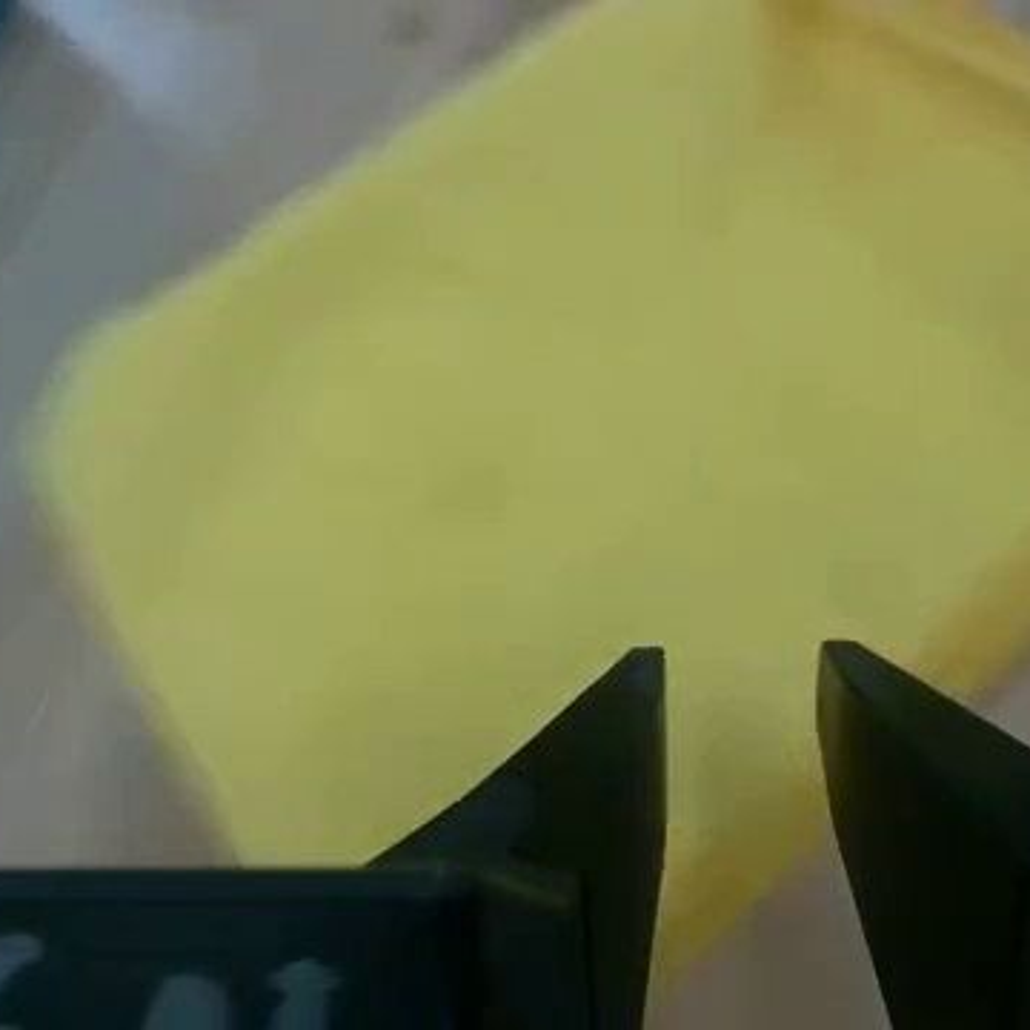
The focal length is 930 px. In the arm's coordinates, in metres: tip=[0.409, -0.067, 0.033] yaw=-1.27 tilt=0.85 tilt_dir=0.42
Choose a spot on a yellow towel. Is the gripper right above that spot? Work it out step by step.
Yellow towel: at (753, 347)
Where the gripper would land: (748, 749)
Error right in the picture ≈ 0.004 m
Error up in the picture ≈ 0.068 m
Picture right, in the arm's axes = (cos(yaw), sin(yaw)) = (cos(-1.27), sin(-1.27)) = (0.296, -0.955)
Picture up, in the arm's axes = (-sin(yaw), cos(yaw)) = (0.955, 0.296)
Move = error right · picture right + error up · picture up = 0.004 · (0.296, -0.955) + 0.068 · (0.955, 0.296) = (0.066, 0.016) m
Target = tip + move = (0.409, -0.067) + (0.066, 0.016) = (0.475, -0.051) m
Distance to move = √(0.066² + 0.016²) = 0.068 m
Lined up (within 0.02 m)? 0.068 ≥ 0.02, so no
